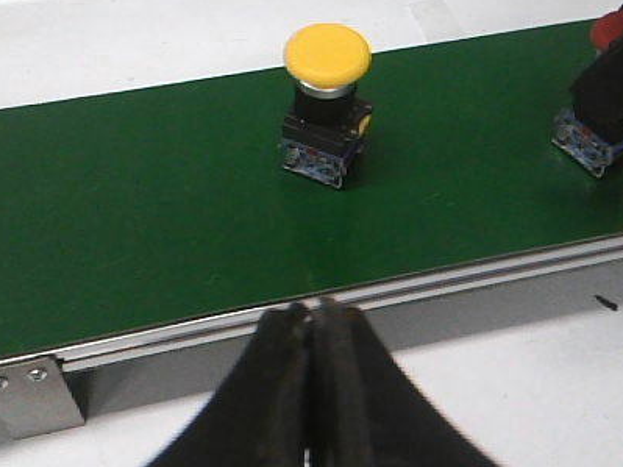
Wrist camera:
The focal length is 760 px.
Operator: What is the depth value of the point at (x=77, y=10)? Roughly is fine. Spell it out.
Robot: fifty-six centimetres
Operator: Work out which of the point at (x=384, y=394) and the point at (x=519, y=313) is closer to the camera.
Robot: the point at (x=384, y=394)
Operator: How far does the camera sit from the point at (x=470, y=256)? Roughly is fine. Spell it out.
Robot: thirty-five centimetres
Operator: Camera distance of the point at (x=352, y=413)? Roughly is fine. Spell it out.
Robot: eight centimetres
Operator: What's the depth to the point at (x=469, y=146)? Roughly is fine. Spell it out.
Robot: thirty-nine centimetres
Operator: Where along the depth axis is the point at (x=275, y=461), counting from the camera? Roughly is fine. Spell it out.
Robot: eight centimetres
